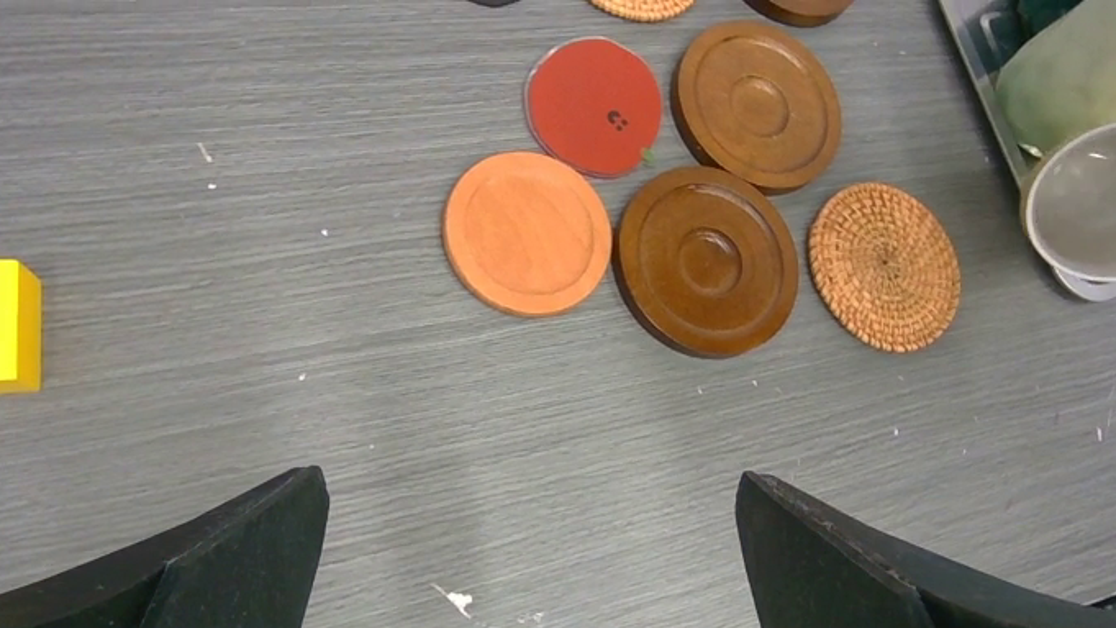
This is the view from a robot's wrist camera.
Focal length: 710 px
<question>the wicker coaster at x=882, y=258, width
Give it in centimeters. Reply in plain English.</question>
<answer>From the image, the width of the wicker coaster at x=882, y=258 is estimated at 10.8 cm.</answer>
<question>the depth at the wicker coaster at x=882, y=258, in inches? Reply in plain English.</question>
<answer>The distance from the camera to the wicker coaster at x=882, y=258 is 16.8 in.</answer>
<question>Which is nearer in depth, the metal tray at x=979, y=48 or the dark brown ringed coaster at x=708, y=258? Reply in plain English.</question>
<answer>Out of the metal tray at x=979, y=48 and the dark brown ringed coaster at x=708, y=258, closest to the camera is the dark brown ringed coaster.</answer>
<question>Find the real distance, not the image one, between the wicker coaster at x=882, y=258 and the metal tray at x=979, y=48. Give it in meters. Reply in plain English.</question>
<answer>Measured point to point, the wicker coaster at x=882, y=258 and the metal tray at x=979, y=48 are 0.196 m apart.</answer>
